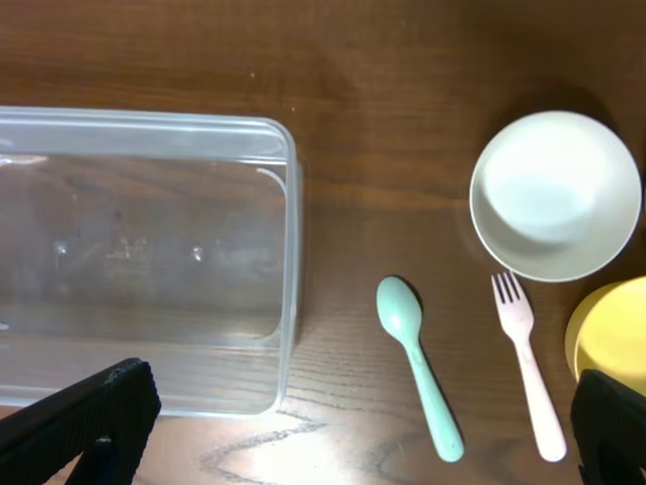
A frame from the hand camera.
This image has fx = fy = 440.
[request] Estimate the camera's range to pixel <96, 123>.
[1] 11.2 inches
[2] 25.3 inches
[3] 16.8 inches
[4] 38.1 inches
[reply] [1]
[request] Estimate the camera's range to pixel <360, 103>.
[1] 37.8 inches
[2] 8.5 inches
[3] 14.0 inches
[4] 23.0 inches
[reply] [3]
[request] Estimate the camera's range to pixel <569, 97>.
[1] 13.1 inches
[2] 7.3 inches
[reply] [1]
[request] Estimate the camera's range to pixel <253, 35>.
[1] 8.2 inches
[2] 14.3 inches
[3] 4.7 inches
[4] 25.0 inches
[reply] [2]
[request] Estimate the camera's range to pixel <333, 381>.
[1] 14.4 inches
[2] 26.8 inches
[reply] [1]
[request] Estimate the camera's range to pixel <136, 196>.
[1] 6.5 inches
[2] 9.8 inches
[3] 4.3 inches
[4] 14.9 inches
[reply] [4]
